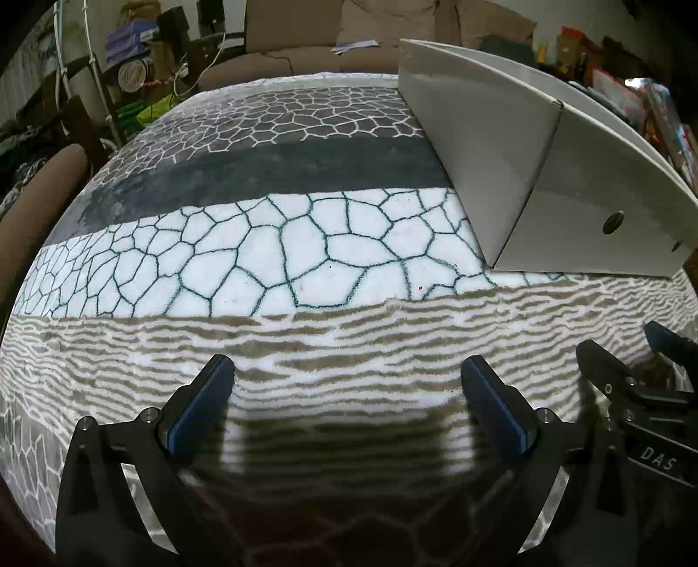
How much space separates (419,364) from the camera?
10.8cm

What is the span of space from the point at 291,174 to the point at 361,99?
22.3cm

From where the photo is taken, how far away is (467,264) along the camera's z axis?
14.0 centimetres

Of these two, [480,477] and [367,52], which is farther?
[367,52]

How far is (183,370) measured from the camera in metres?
0.103

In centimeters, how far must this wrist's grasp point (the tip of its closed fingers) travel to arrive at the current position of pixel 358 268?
4.3

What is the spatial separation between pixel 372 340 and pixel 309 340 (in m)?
0.028

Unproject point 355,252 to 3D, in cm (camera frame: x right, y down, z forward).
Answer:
(0.4, -1.5, 14.4)

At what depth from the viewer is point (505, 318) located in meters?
0.120

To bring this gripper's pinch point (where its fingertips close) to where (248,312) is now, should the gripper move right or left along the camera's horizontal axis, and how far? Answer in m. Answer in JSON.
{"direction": "left", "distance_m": 0.047}

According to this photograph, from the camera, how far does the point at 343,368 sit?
10.7 centimetres

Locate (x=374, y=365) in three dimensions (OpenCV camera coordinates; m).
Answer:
(0.011, 0.035, 0.108)

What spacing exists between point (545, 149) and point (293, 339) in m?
0.134

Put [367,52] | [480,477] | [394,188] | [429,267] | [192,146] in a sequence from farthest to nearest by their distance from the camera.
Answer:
[367,52]
[192,146]
[394,188]
[429,267]
[480,477]

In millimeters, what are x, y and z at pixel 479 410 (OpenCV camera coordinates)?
(51, 49, 86)

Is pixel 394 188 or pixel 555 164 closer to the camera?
pixel 555 164

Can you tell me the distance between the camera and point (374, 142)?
22.6 centimetres

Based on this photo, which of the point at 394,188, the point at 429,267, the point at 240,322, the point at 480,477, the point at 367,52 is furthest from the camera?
the point at 367,52

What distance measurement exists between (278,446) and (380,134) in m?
0.265

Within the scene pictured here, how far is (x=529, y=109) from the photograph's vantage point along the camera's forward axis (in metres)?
0.076

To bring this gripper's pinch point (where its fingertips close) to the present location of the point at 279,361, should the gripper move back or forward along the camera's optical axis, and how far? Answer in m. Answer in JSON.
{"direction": "back", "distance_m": 0.022}

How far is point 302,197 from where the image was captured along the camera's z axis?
0.569 ft

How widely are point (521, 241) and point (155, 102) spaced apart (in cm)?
153.8

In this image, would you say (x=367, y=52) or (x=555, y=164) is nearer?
(x=555, y=164)

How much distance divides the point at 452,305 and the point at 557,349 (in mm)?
67

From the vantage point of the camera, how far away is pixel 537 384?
9.8 centimetres

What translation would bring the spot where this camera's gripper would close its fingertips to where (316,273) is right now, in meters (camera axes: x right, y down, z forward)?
(-0.015, -0.039, 0.005)
